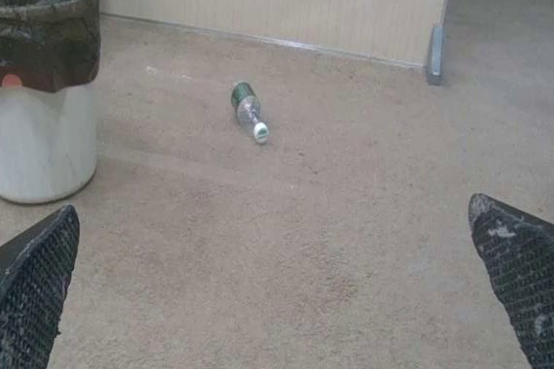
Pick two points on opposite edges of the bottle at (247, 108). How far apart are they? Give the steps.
Physical size ~ 13.0 cm
Opposite edges: (238, 82), (260, 143)
Size in pixels = sqrt((260 - 238)**2 + (143 - 82)**2) = 65 px
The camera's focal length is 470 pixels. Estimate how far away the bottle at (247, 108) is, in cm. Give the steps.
Depth = focal length * physical size / size in pixels = 470 * 13.0 / 65 = 94.0 cm
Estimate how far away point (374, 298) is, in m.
0.636
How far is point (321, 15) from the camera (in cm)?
145.1
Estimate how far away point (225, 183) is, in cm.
84.2
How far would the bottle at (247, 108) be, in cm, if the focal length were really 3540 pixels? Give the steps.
Depth = focal length * physical size / size in pixels = 3540 * 13.0 / 65 = 708.0 cm
